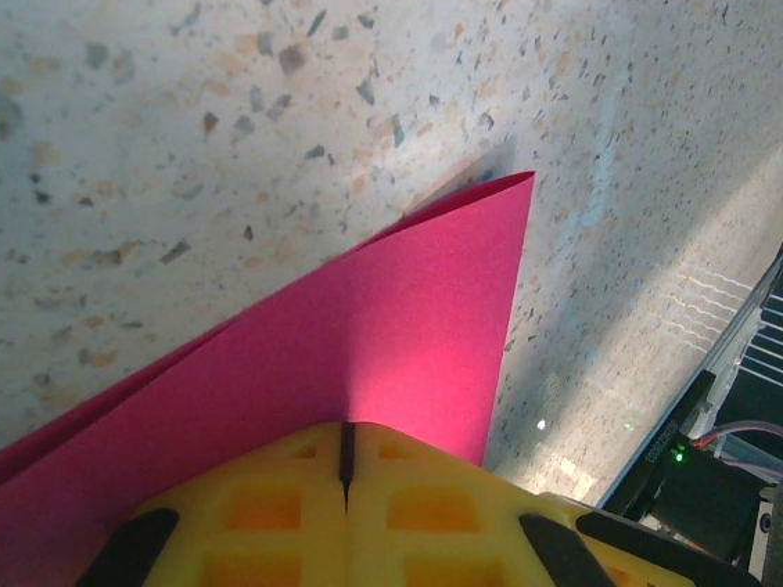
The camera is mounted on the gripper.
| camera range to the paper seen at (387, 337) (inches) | 4 |
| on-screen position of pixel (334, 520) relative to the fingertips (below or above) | below |
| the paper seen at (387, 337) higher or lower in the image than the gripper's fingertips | higher |
